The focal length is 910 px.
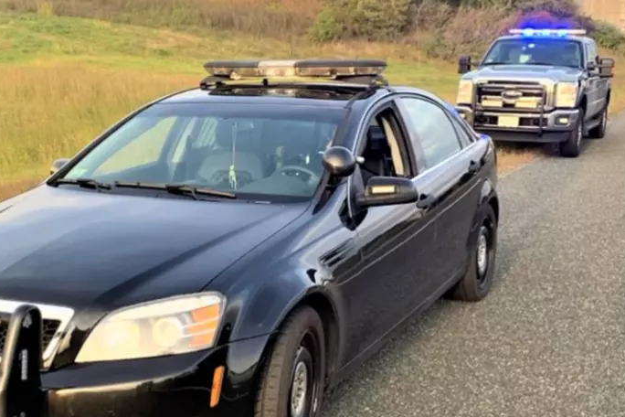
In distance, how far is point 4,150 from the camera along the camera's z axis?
1275 cm

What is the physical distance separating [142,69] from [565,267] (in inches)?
892

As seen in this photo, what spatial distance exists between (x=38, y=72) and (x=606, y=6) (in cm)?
5760

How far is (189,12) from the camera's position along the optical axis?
52.3m

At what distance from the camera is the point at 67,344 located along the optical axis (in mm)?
3036

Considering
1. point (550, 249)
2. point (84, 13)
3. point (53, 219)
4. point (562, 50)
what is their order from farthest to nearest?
point (84, 13), point (562, 50), point (550, 249), point (53, 219)

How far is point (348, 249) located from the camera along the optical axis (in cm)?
407

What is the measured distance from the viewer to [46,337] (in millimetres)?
3048

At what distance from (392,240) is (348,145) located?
0.52 m

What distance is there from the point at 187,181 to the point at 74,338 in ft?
5.04

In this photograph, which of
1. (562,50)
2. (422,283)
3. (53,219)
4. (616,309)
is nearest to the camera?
(53,219)

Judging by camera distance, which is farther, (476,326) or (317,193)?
(476,326)

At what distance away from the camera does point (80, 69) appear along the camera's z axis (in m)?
23.0

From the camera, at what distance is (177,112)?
16.5ft

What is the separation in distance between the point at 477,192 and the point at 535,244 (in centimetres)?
218

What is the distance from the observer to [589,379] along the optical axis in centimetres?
482

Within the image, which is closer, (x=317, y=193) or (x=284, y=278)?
(x=284, y=278)

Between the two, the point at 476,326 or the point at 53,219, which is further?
the point at 476,326

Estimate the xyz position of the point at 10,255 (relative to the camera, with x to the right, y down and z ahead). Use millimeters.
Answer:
(-1171, 182, 3464)

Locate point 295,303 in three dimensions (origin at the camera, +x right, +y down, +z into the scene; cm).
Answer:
(-7, 36, 349)

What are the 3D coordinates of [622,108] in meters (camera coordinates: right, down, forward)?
(8.43, -2.72, 25.36)

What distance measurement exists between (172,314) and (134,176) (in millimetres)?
1555

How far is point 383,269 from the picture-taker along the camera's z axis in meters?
4.44
